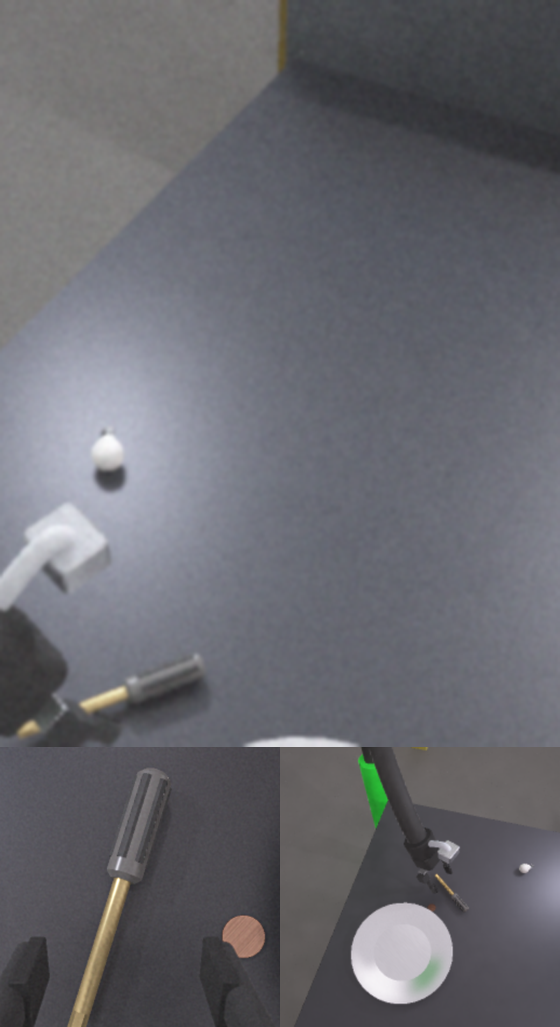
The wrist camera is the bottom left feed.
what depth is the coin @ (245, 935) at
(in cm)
about 19.5 centimeters
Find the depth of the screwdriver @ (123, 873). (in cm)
about 18.1 centimeters
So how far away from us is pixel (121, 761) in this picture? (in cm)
about 20.8 centimeters
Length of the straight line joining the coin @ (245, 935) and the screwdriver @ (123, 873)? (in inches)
about 2.9 inches
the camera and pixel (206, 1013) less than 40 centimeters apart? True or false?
true
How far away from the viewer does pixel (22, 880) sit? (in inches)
about 7.8 inches
